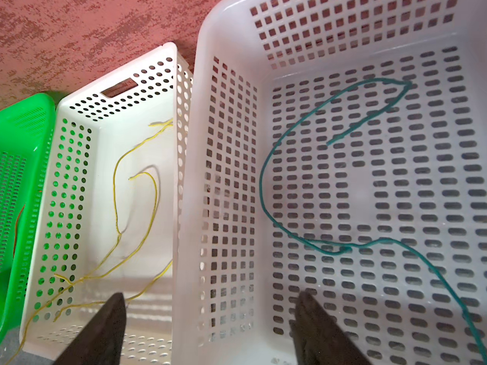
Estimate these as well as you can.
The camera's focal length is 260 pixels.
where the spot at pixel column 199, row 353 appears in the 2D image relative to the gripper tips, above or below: Below.
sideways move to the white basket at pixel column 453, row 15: Right: 21.3cm.
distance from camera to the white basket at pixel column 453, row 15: 22.3cm.
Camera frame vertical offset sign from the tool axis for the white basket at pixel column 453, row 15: Up.
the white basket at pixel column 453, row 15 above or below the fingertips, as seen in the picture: Above.
